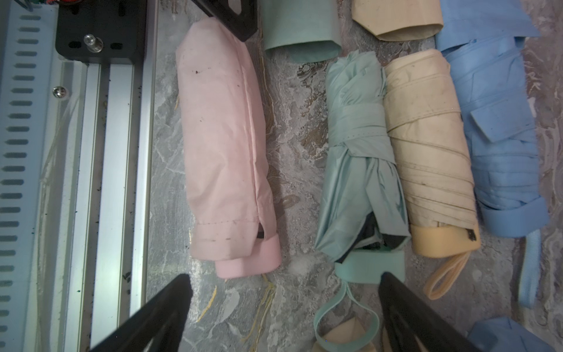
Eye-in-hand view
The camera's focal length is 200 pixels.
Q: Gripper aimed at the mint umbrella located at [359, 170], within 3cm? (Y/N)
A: N.
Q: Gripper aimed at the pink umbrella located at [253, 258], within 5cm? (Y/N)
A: Y.
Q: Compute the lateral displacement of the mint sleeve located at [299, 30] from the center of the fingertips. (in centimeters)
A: Estimate: 1.3cm right.
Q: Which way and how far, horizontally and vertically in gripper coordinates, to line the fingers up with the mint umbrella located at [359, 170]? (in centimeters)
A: Move the gripper 5.6cm right and 2.4cm up.
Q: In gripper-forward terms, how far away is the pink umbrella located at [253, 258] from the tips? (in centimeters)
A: 4.2cm along the approach axis.
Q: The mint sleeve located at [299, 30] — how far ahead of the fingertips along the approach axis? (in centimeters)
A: Close to 13.2cm.
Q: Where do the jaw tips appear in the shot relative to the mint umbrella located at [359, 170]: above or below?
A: In the shot, the jaw tips are below the mint umbrella located at [359, 170].
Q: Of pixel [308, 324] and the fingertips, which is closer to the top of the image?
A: The fingertips are closer to the top edge than pixel [308, 324].
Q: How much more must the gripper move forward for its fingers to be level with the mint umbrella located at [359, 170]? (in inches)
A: Approximately 2.7in.
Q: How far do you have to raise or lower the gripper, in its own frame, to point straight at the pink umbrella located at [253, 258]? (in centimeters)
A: Shift 3.1cm down.
